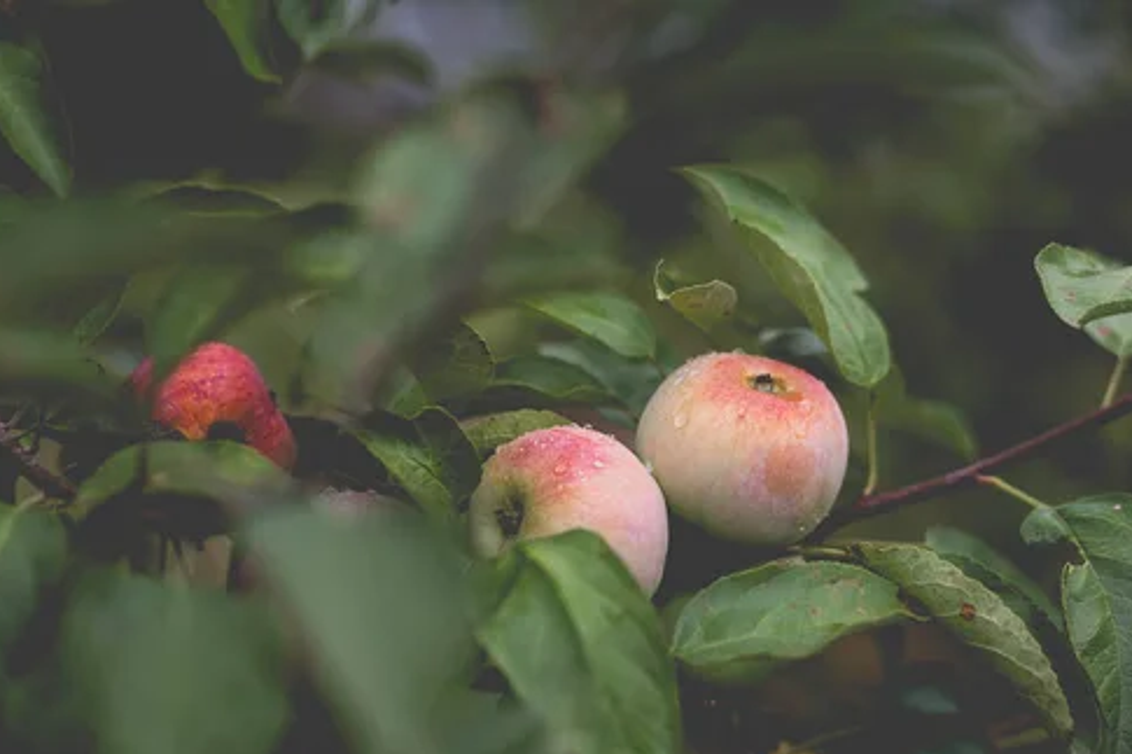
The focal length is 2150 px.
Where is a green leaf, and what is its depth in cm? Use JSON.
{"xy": [397, 682], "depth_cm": 42.1}
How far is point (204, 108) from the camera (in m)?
0.783
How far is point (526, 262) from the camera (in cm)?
49.2
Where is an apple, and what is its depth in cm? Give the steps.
Location: (745, 447)
Edge pixels: (650, 400), (836, 491)
Span in pixels = √((836 - 650)² + (491 - 400)²) = 207 px
Physical span ≈ 6.3 cm
Distance = focal length × physical span / span in pixels = 2150 × 6.3 / 207 = 65.4 cm
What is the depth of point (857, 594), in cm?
60.4
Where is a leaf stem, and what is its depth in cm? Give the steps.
Location: (871, 444)
Edge pixels: (871, 493), (874, 391)
Span in pixels = √((874 - 871)² + (493 - 391)²) = 102 px
Physical span ≈ 3.3 cm
Distance = focal length × physical span / span in pixels = 2150 × 3.3 / 102 = 69.6 cm
